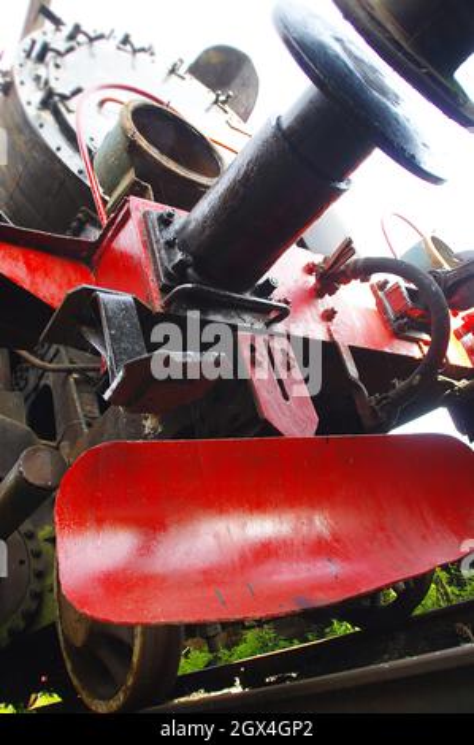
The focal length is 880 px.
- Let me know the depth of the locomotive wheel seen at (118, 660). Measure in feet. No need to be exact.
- 9 feet
